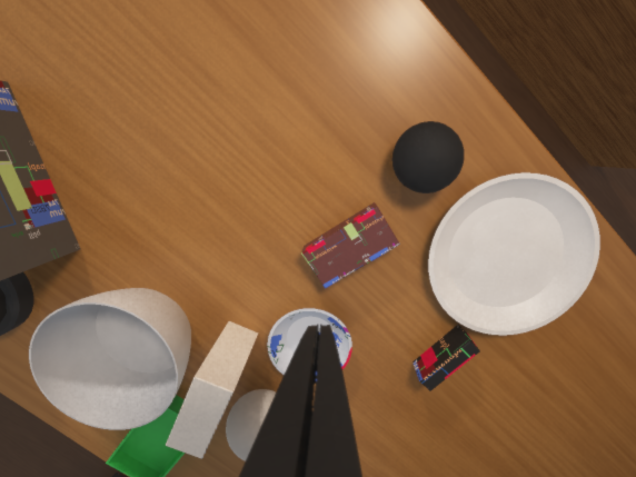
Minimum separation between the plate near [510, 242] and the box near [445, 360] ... 0.006 m
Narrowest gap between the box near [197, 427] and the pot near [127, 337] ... 0.012 m
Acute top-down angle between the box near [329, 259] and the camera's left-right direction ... 33 deg
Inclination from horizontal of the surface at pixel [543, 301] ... 35 deg
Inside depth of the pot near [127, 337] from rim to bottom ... 0.063 m
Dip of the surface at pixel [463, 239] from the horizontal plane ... 0 deg
